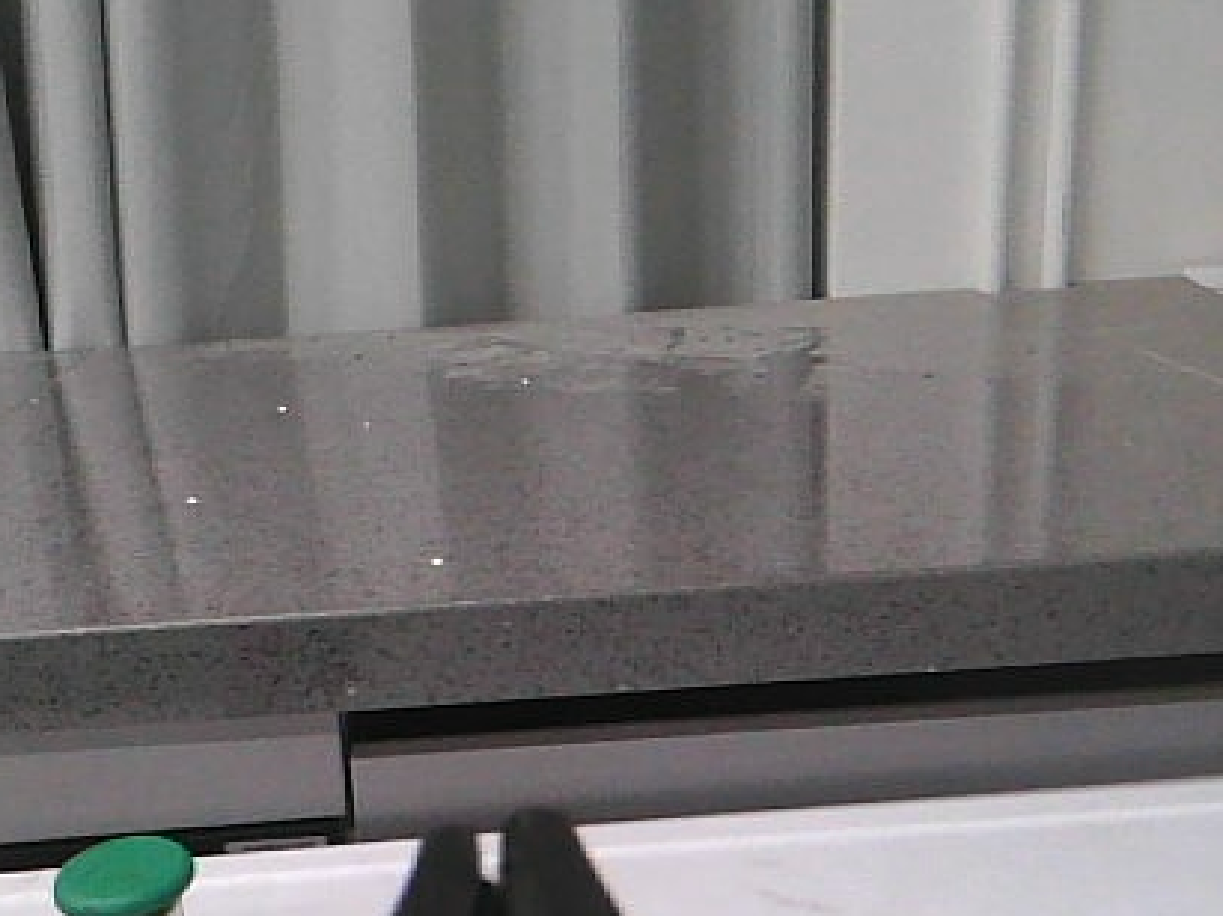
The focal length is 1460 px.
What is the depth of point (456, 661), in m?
0.532
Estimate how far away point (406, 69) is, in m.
1.054
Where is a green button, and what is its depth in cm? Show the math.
Location: (129, 878)
Opposite edges: (56, 894), (190, 867)
Size in pixels = sqrt((190 - 56)**2 + (894 - 867)**2) = 137 px
Actual size ~ 3.6 cm
Depth = focal length * actual size / size in pixels = 1460 * 3.6 / 137 = 38.4 cm
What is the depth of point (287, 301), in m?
1.152
